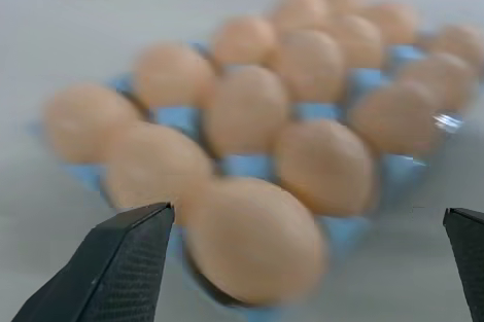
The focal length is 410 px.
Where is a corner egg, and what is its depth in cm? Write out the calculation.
Position in the image: (88, 114)
Opposite edges: (55, 154), (112, 90)
Apparent span = sqrt((112 - 55)**2 + (154 - 90)**2) = 86 px
Physical span ~ 3.7 cm
Depth = focal length * physical span / apparent span = 410 * 3.7 / 86 = 17.6 cm
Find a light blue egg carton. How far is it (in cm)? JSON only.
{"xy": [401, 171], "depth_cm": 17.9}
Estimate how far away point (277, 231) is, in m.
0.128
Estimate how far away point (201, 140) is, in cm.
18.9
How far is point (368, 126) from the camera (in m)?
0.184
